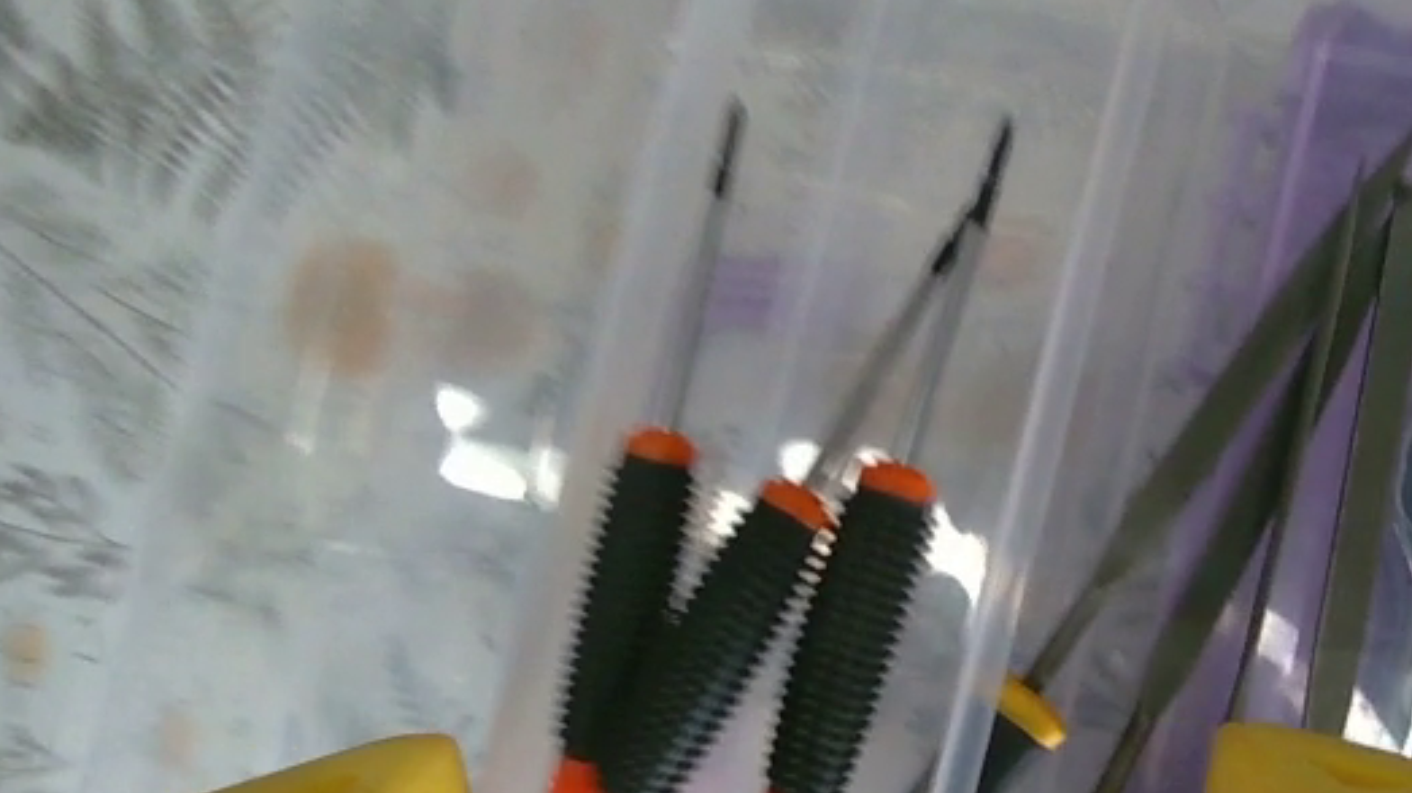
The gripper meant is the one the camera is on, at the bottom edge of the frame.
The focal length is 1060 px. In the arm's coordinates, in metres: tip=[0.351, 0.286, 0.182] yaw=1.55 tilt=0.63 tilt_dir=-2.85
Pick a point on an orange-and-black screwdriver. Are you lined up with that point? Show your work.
Orange-and-black screwdriver: pixel (857, 610)
Going straight down, the gripper lands at: (978, 635)
Gap right in the image ≈ -0.006 m
Gap up in the image ≈ 0.012 m
Image right, in the arm's axes = (cos(yaw), sin(yaw)) = (cos(1.55), sin(1.55)) = (0.021, 1.000)
Image up, in the arm's axes = (-sin(yaw), cos(yaw)) = (-1.000, 0.021)
Move = gap right × image right + gap up × image up = -0.006 × (0.021, 1.000) + 0.012 × (-1.000, 0.021) = (-0.012, -0.006) m
Goal = tip + move = (0.351, 0.286) + (-0.012, -0.006) = (0.339, 0.280) m
Length of the move = √((-0.012)² + (-0.006)²) = 0.013 m
Lined up (within 0.02 m)? 0.013 < 0.02, so yes
